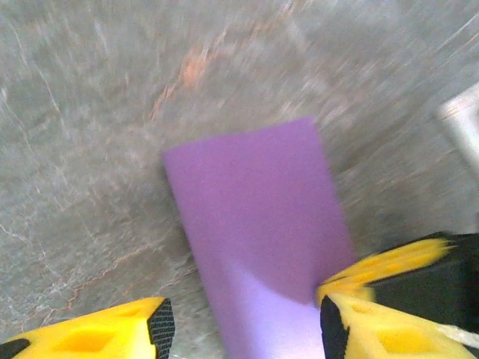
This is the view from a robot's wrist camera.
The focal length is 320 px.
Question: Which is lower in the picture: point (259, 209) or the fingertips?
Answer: the fingertips

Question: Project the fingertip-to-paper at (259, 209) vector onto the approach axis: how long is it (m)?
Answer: 0.07 metres

